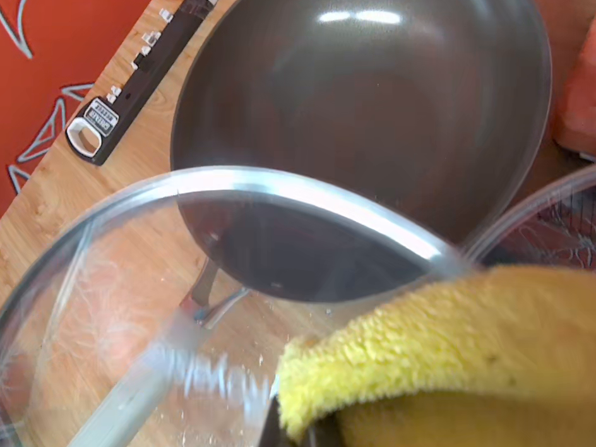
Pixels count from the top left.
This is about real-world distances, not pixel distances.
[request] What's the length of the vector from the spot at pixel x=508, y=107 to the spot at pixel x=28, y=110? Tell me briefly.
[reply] Straight line: 0.646 m.
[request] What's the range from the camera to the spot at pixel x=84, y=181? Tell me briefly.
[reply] 0.562 m or so.
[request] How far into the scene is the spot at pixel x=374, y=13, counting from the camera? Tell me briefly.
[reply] Roughly 0.386 m from the viewpoint.
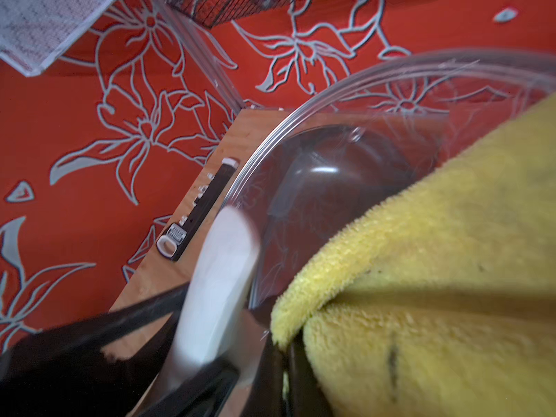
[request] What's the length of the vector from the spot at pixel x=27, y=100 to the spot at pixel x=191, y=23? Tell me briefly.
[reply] Straight line: 0.370 m.
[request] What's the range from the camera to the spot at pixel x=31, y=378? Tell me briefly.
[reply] 0.097 m or so.
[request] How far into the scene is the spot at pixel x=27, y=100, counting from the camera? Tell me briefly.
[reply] Roughly 0.444 m from the viewpoint.
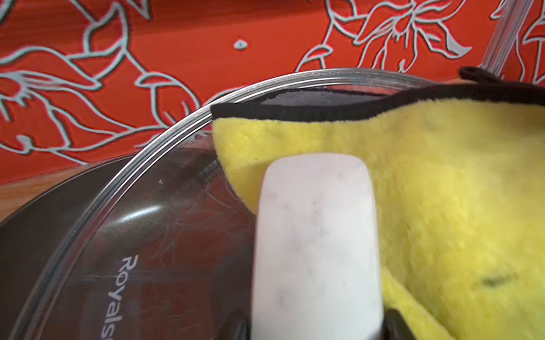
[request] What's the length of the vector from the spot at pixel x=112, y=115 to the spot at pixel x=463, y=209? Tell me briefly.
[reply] Straight line: 0.510 m.
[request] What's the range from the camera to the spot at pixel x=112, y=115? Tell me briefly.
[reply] 0.498 m or so.
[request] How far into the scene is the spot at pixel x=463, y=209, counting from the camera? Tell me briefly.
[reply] Roughly 0.106 m from the viewpoint.
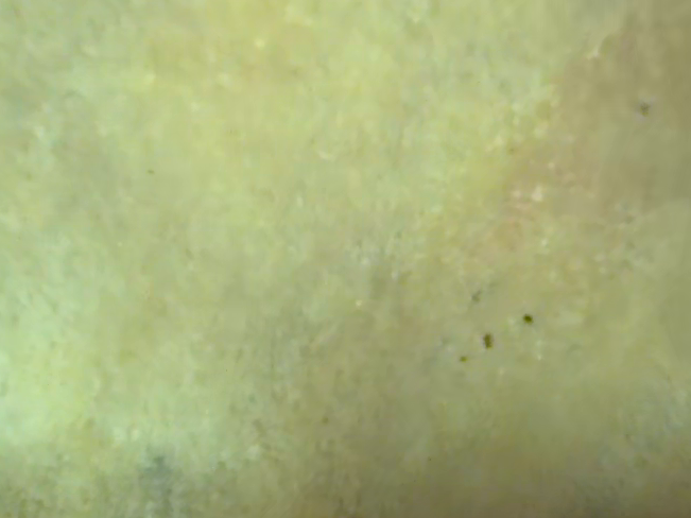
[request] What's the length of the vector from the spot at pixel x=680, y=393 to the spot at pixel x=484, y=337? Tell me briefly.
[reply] Straight line: 0.028 m.
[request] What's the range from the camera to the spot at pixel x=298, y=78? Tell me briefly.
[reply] 0.090 m or so.
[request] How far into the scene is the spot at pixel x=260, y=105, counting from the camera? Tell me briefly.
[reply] Roughly 0.091 m from the viewpoint.
